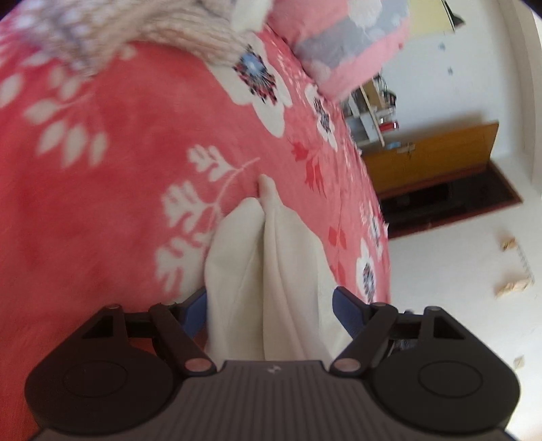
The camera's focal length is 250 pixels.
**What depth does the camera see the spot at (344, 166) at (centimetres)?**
72 cm

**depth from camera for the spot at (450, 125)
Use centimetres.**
199 cm

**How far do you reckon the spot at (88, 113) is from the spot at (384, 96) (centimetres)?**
255 cm

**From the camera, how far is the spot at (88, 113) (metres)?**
0.10 m

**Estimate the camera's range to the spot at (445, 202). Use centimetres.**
264 cm

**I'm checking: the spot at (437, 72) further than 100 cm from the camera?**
Yes

